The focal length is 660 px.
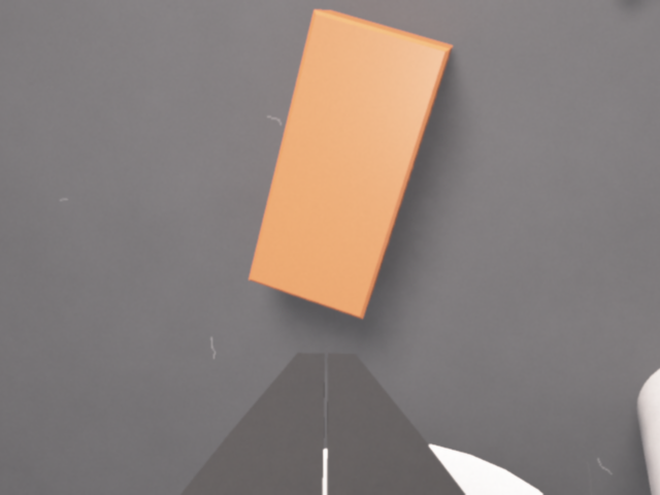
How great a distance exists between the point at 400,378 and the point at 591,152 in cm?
13.3

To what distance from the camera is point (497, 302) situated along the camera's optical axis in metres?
0.293

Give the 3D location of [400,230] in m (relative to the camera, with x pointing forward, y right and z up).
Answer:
(0.291, 0.031, 0.007)

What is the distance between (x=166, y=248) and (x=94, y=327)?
6.5cm

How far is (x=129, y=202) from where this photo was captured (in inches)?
12.38

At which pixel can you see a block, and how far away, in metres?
[345, 159], 0.252 metres

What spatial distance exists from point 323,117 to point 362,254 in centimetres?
5.6

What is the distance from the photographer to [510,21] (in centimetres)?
25.5

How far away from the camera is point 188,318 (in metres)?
0.329

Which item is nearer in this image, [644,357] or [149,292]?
[644,357]

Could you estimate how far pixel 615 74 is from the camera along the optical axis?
0.832 ft

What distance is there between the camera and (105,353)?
13.64 inches

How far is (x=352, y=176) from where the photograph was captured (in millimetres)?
254

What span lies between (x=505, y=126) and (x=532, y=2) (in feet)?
0.155

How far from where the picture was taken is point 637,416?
0.295 m

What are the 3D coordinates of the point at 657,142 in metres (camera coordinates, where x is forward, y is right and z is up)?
(0.258, 0.127, 0.041)

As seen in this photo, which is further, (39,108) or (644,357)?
(39,108)
